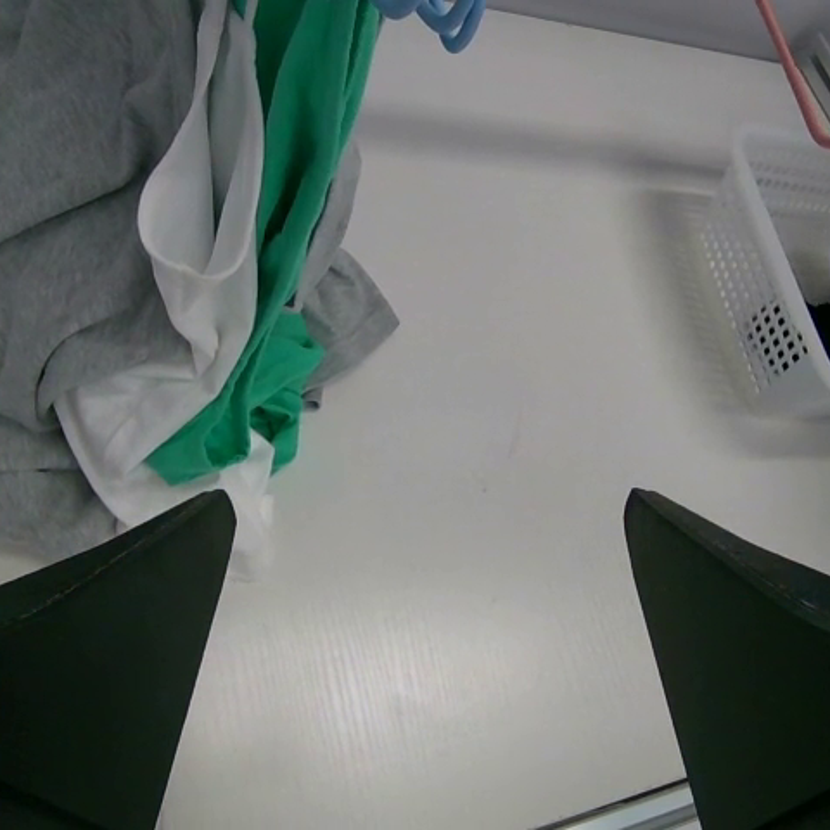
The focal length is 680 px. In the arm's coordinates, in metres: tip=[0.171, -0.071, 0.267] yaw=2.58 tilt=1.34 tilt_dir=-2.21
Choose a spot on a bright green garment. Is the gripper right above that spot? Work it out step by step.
Bright green garment: pixel (317, 44)
Going straight down, the gripper lands at: (293, 649)
Offset right in the image ≈ -0.035 m, after correcting for the viewing angle (in raw pixels, the point is right of the landing spot)
Offset up in the image ≈ 0.134 m
Image right, in the arm's axes = (cos(yaw), sin(yaw)) = (cos(2.58), sin(2.58)) = (-0.846, 0.533)
Image up, in the arm's axes = (-sin(yaw), cos(yaw)) = (-0.533, -0.846)
Move = offset right * image right + offset up * image up = -0.035 * (-0.846, 0.533) + 0.134 * (-0.533, -0.846) = (-0.042, -0.132) m
New position = tip + move = (0.171, -0.071) + (-0.042, -0.132) = (0.129, -0.203) m
Length of the move = sqrt((-0.042)^2 + (-0.132)^2) = 0.139 m
Lined up (within 0.02 m)? 0.139 >= 0.02, so no
